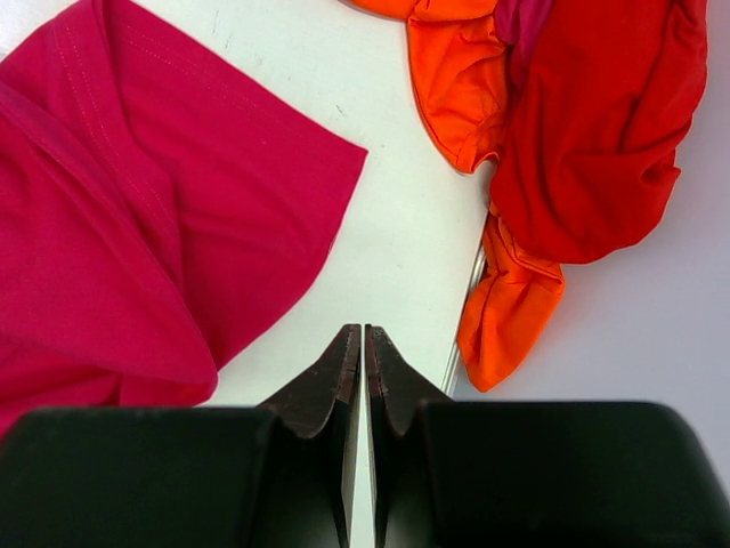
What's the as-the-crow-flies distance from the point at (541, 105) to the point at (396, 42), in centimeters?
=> 12.4 centimeters.
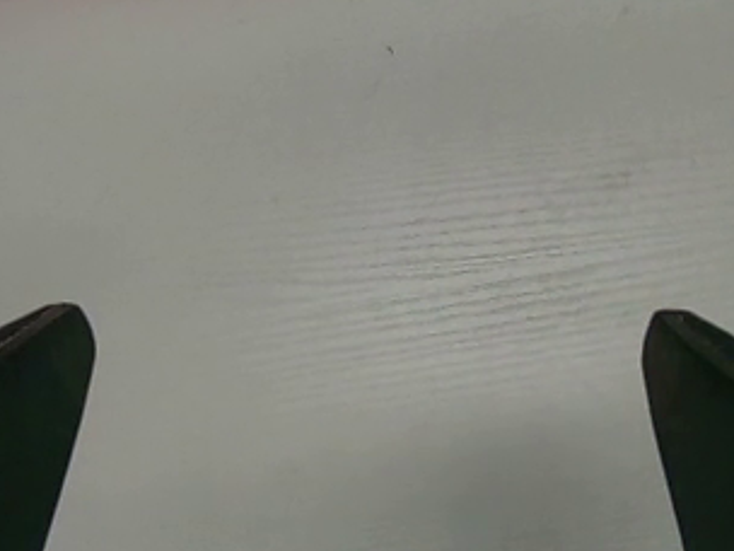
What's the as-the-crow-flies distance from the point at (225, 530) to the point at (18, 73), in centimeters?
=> 20.4 centimeters.
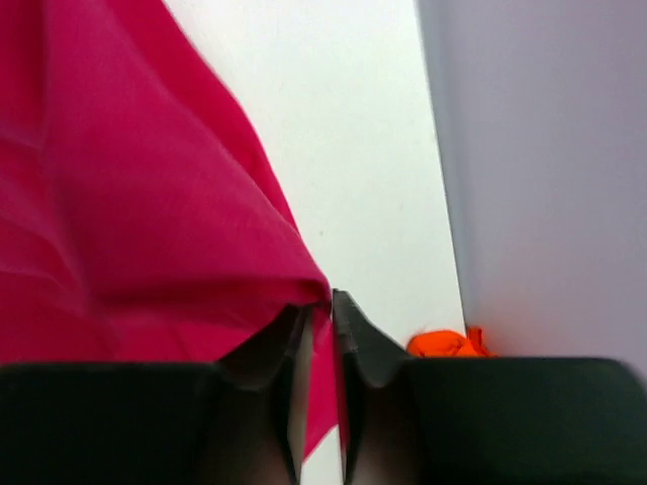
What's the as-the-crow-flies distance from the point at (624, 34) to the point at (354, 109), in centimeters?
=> 24.7 centimeters.
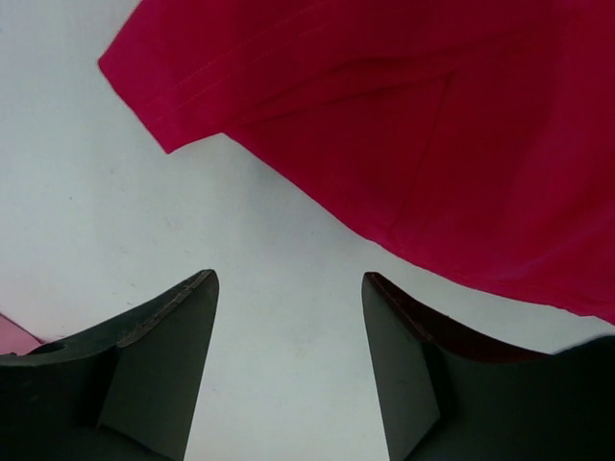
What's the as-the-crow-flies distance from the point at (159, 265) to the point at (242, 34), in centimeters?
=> 14.6 centimeters.
